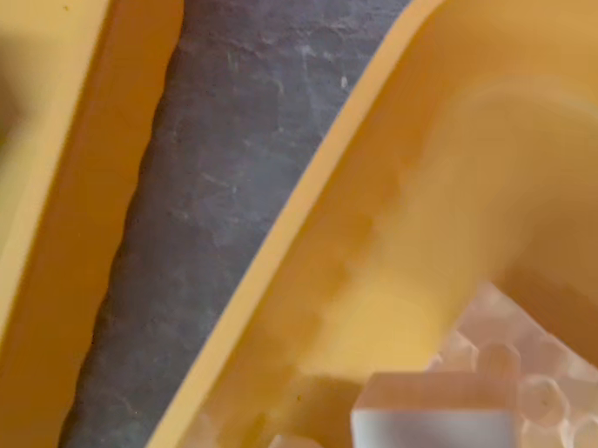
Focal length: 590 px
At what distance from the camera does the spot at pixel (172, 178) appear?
roughly 21.0 cm
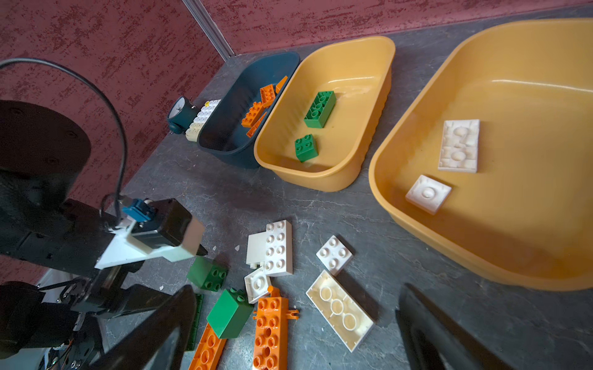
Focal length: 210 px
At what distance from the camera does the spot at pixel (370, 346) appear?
roughly 19.9 cm
